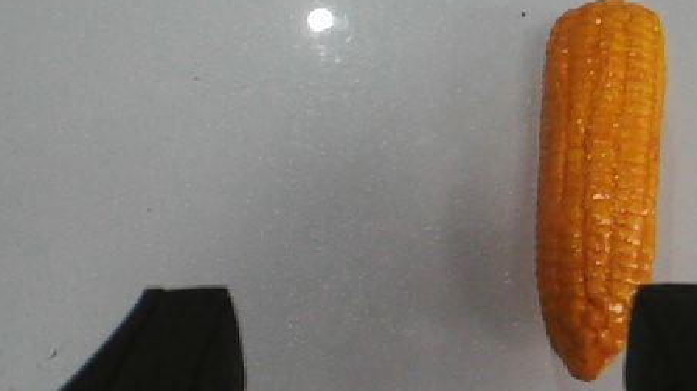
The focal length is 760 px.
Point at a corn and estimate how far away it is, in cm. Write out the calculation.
Position in the image: (604, 67)
Opposite edges: (538, 184), (656, 191)
Apparent size = √((656 − 538)² + (191 − 184)²) = 118 px
Physical size ≈ 3.9 cm
Distance = focal length × physical size / apparent size = 760 × 3.9 / 118 = 25.1 cm
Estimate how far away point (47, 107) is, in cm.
31.7
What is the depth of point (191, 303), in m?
0.101
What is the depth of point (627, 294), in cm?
24.1
